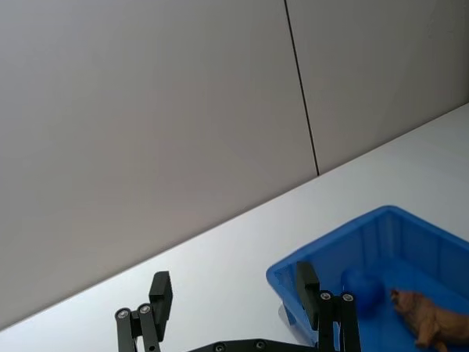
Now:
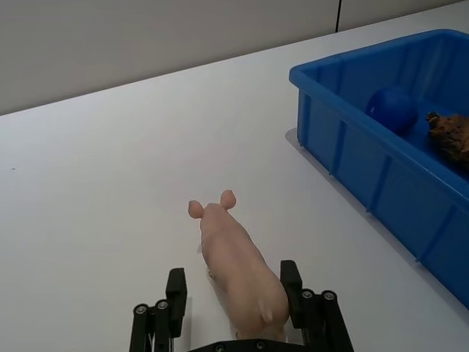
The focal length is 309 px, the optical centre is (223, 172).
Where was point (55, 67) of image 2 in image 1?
[89, 261]
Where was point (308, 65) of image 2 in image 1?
[279, 265]
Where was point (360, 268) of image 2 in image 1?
out of view
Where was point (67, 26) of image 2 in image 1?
[97, 230]
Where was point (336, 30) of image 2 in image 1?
[318, 174]
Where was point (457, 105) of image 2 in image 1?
[420, 265]
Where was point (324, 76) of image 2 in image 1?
[294, 270]
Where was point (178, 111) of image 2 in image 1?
[189, 291]
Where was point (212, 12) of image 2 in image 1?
[208, 190]
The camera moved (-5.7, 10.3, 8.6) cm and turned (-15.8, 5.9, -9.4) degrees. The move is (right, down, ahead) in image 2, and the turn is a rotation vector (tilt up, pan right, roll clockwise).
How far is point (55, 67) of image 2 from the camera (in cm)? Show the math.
In image 1: (89, 261)
Lens distortion: small
Without the rotation = (89, 261) rotated by (15.8, -5.9, 9.4) degrees = (48, 150)
Parallax in y = 150 - 67 = 83 px
Pixels from centre = 150 - 172 = -22 px
Depth = (focal length * move down - pixels from centre * move ahead) / parallax = (309 * 10.3 - (-22) * 8.6) / 83 = (3182.7 - (-189.2)) / 83 = 3371.9 / 83 = 40.6 cm
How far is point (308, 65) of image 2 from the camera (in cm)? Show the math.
In image 1: (279, 265)
Lens distortion: small
Without the rotation = (279, 265) rotated by (15.8, -5.9, 9.4) degrees = (237, 182)
Parallax in y = 182 - 65 = 117 px
Pixels from centre = 182 - 172 = 10 px
Depth = (focal length * move down - pixels from centre * move ahead) / parallax = (309 * 10.3 - 10 * 8.6) / 117 = (3182.7 - 86) / 117 = 3096.7 / 117 = 26.5 cm
